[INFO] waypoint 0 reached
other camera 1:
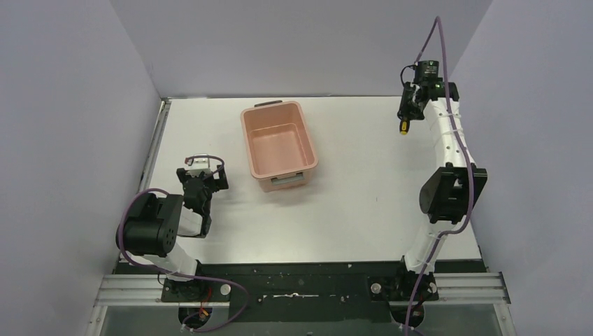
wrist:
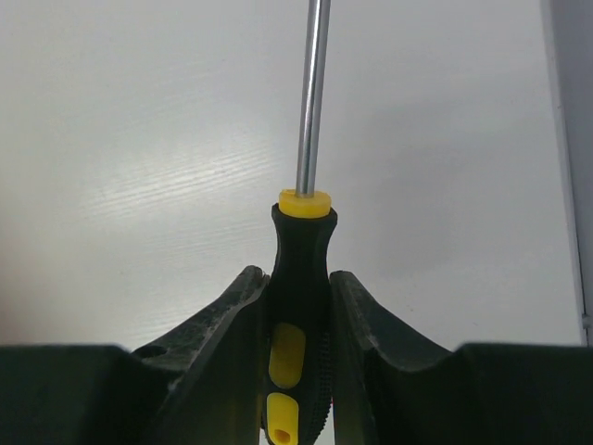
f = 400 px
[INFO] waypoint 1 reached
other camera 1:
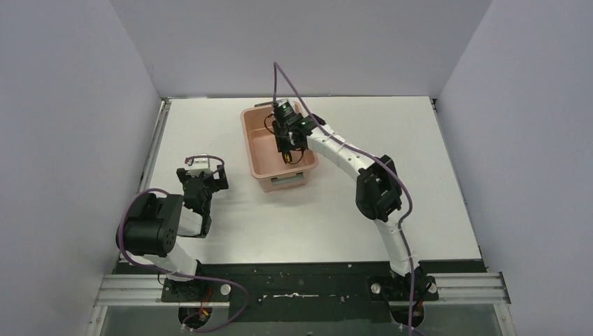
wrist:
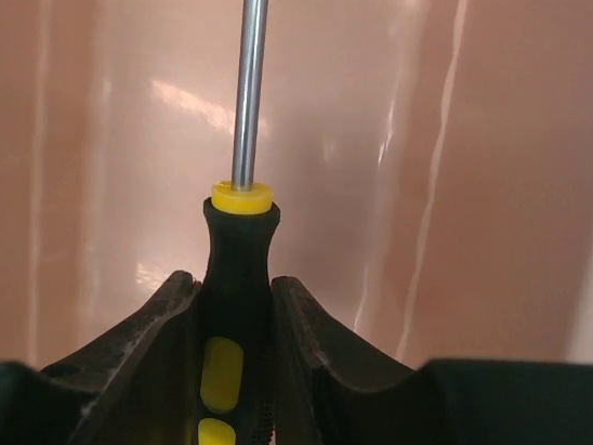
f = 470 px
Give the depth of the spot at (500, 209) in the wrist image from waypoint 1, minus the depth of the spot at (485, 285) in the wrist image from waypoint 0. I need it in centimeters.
-18.5 centimeters.
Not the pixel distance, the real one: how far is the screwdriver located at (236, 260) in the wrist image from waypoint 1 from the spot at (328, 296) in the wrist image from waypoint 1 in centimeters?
14.5 centimeters.
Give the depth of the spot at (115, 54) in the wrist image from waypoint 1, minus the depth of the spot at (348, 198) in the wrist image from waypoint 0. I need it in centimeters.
-11.7 centimeters.
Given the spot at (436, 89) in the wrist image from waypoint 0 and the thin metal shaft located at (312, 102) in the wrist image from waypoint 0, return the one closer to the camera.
The thin metal shaft located at (312, 102) in the wrist image from waypoint 0.
